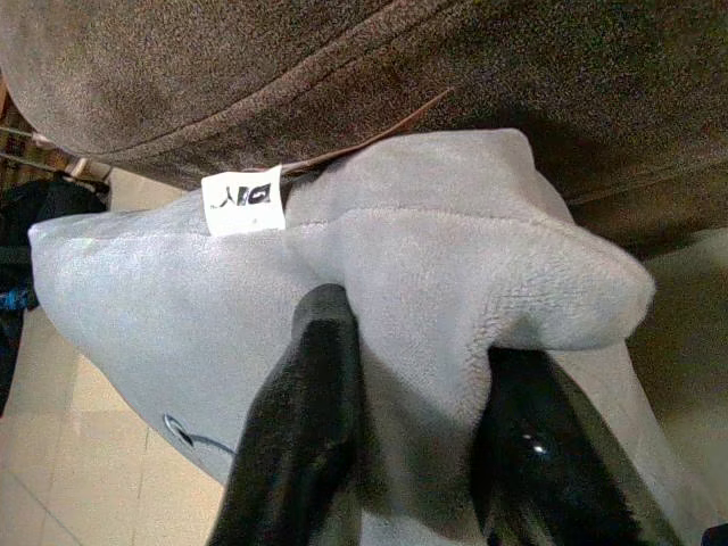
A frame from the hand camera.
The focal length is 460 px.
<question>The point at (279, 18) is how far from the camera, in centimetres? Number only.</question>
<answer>11.3</answer>
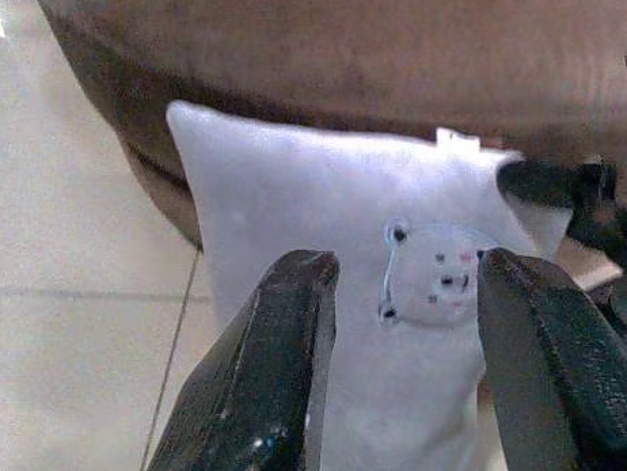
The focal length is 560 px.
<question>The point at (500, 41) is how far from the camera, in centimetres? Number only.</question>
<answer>36.5</answer>
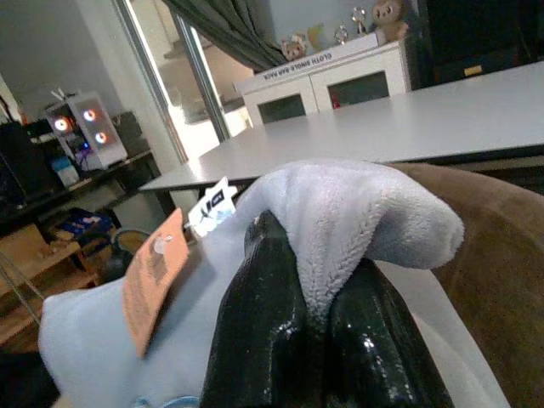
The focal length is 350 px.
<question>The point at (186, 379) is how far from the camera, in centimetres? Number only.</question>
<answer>11.1</answer>
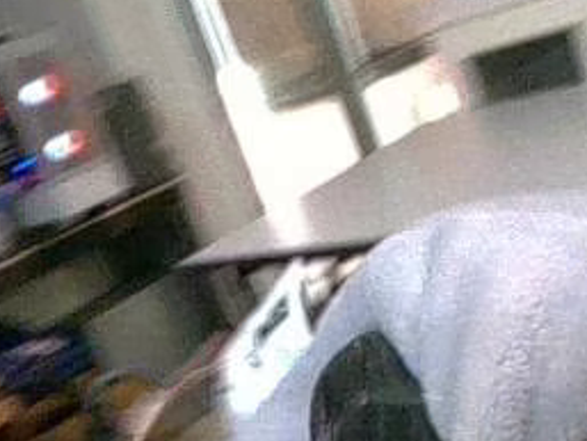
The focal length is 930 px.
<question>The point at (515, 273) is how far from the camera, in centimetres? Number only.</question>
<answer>7.2</answer>
